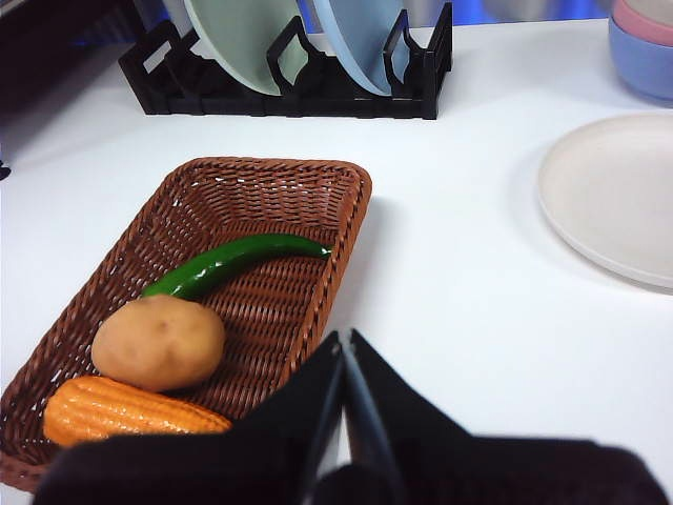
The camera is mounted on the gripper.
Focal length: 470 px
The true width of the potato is 8.5 cm.
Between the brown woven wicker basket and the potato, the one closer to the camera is the potato.
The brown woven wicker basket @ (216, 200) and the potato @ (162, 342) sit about 19.3 cm from each other.
